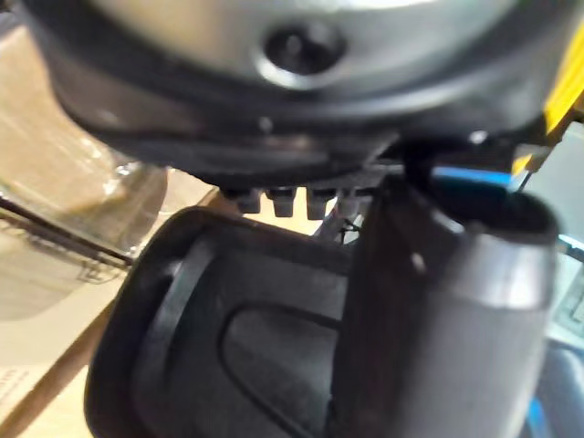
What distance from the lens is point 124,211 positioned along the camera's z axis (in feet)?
0.603

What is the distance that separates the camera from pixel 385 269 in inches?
1.92

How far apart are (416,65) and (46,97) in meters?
0.161

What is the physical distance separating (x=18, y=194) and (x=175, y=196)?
87 millimetres

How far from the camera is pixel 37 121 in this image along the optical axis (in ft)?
0.409

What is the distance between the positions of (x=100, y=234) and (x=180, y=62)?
0.600 feet

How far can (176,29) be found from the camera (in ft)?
0.127

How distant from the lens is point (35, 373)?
19.6 centimetres

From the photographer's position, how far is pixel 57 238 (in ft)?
0.527

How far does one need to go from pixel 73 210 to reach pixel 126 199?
0.029 m

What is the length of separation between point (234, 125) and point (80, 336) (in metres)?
0.249

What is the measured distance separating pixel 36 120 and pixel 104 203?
0.187 feet

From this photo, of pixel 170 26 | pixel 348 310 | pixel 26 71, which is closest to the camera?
pixel 170 26

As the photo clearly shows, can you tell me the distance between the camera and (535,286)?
0.130ft

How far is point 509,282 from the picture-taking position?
39 mm

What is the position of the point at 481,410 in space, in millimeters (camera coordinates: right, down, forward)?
(29, 29, 44)

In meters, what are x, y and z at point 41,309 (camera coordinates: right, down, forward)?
(-0.170, 0.049, 0.176)

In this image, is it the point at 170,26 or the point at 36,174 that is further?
the point at 36,174

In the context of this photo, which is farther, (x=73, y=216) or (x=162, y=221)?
(x=162, y=221)

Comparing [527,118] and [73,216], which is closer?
[527,118]

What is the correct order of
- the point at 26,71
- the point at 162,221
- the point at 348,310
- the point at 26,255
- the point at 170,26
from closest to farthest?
the point at 170,26
the point at 348,310
the point at 26,71
the point at 26,255
the point at 162,221

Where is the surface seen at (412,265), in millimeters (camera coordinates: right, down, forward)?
(18, 5, 44)

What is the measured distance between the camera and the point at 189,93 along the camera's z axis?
0.145 feet
